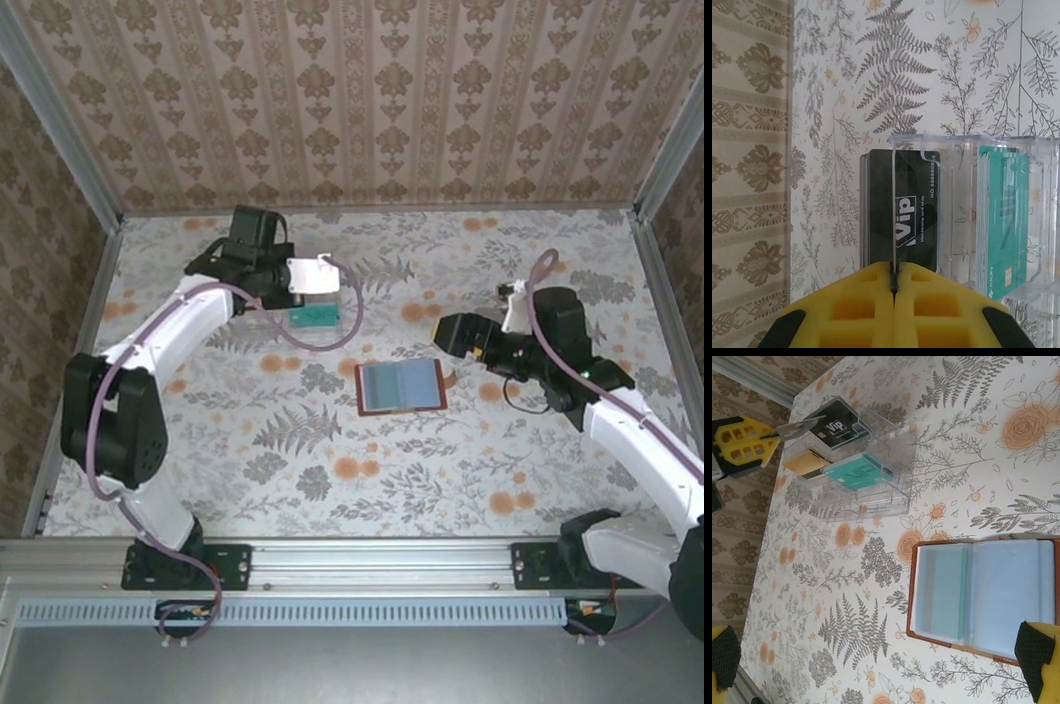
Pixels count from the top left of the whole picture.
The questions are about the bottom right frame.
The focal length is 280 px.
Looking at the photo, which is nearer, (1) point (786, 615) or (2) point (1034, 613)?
(2) point (1034, 613)

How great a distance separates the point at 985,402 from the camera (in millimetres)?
311

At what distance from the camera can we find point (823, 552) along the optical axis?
1.593ft

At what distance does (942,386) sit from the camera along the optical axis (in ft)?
1.19

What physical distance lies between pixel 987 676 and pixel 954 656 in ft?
0.12

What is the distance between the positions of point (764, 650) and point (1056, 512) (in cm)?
58.0

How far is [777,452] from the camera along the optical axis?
2.631 feet

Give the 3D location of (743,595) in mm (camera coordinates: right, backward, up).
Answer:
(-384, -740, -176)

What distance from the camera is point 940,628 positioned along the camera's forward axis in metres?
0.28

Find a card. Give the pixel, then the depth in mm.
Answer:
(939, 588), 290 mm

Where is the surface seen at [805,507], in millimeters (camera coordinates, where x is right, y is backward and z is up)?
(-163, -571, 46)

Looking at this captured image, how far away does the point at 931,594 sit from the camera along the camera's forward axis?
0.29 meters

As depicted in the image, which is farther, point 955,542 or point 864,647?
point 864,647

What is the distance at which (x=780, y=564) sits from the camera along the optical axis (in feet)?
1.98

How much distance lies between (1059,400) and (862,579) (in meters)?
0.30

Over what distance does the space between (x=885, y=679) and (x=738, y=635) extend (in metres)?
0.57

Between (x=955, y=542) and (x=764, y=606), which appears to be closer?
(x=955, y=542)

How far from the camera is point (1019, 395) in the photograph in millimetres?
284
